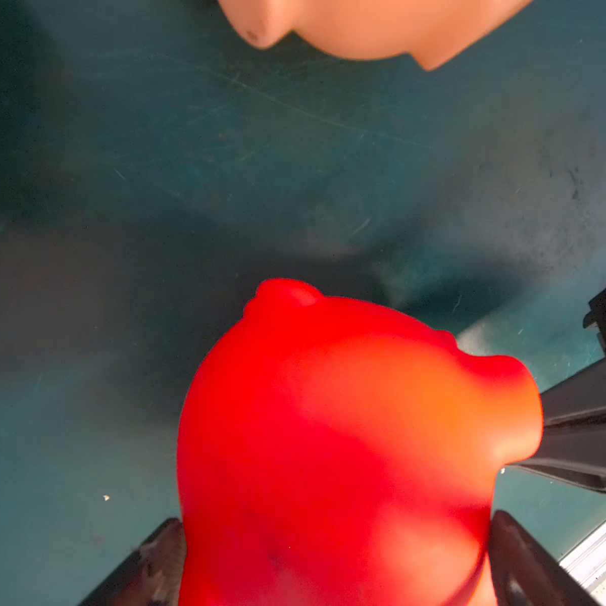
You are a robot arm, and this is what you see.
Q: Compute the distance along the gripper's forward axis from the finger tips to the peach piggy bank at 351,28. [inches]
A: Looks like 1.9 inches.
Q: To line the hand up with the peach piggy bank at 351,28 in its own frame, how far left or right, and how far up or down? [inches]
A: Go 0.2 inches to the right and 4.4 inches up.
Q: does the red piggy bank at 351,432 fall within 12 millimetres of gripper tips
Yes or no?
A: No
